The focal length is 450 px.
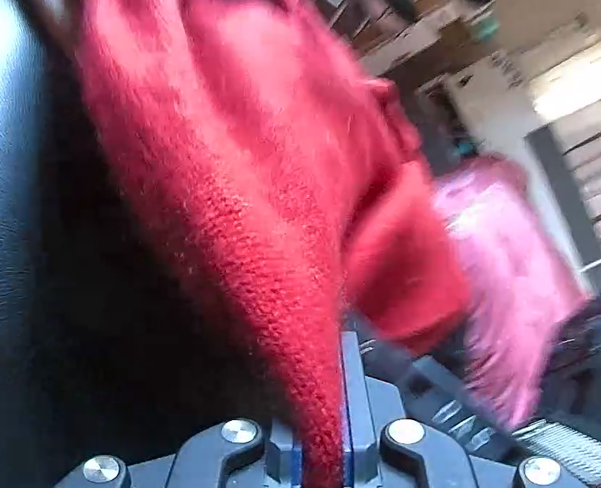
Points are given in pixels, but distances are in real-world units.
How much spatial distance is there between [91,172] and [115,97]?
0.429ft

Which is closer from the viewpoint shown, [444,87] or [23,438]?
[23,438]

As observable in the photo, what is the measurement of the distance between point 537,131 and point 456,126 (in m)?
0.52

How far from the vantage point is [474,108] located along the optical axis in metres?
2.50

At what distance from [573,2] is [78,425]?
316.0 centimetres

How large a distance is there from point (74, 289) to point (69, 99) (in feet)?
0.38

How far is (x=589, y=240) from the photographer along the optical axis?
7.977ft

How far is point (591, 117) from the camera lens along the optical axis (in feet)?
7.63

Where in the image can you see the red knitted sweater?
[230, 126]

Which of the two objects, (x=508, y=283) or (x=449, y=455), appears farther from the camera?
(x=508, y=283)

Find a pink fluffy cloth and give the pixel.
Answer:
(504, 256)

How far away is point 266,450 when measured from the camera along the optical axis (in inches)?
3.12

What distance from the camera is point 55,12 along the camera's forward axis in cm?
22.2

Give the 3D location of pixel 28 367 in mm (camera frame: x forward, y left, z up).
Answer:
(163, 119, -55)

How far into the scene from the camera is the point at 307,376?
0.310 feet

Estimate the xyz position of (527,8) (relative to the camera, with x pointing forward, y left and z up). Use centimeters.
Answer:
(229.2, -144.8, 150.5)

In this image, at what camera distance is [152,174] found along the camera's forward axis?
11.0 cm

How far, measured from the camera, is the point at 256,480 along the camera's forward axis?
0.236ft

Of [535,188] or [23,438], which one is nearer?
[23,438]
